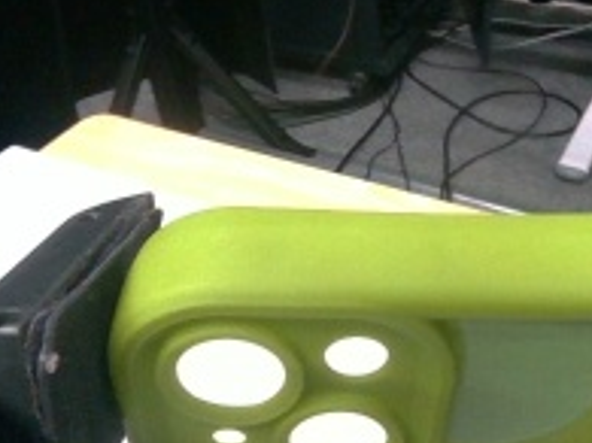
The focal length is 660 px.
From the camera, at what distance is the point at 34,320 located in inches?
2.63

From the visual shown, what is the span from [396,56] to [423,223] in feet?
5.92

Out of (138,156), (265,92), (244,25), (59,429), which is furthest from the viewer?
(265,92)

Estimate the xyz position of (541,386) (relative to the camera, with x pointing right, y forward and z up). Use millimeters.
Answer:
(30, 78, -20)

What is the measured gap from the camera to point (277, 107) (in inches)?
67.74

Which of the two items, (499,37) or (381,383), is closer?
(381,383)

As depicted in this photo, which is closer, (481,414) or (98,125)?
(481,414)

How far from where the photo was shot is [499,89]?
1.76 meters

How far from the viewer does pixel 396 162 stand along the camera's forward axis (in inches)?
62.13

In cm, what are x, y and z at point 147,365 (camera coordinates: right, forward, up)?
(-1.7, 7.8, -1.6)

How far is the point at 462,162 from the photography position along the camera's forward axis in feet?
5.08

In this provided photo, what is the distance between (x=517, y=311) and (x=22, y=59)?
1497 mm

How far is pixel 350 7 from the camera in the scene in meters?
1.59

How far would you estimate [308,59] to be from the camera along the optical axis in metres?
1.73

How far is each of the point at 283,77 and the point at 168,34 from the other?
0.39 meters

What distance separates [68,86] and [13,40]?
183 millimetres

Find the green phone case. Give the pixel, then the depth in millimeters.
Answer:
(414, 383), 77 millimeters

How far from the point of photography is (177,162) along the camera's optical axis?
1.957ft
